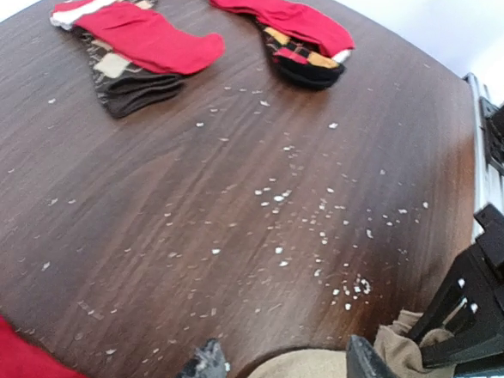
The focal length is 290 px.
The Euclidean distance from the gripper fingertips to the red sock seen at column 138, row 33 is three hundred eighteen millimetres.
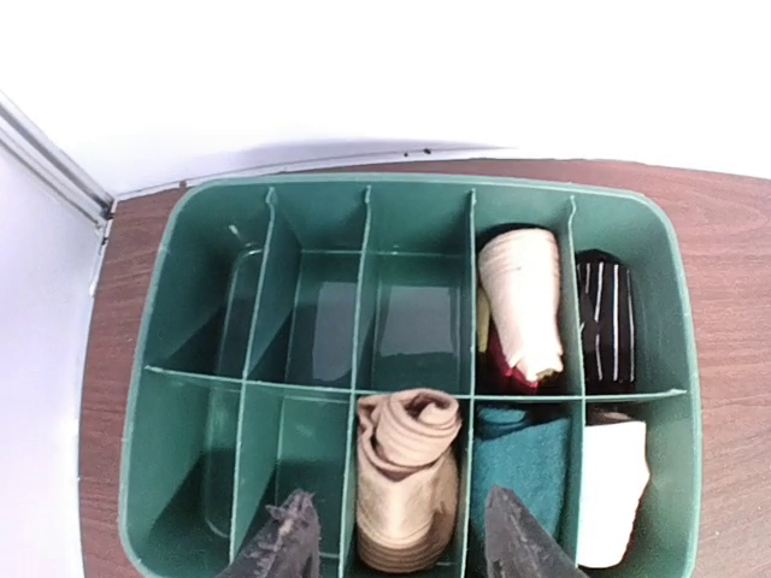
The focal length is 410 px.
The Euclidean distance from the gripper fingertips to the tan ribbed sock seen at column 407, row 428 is ninety-two millimetres.
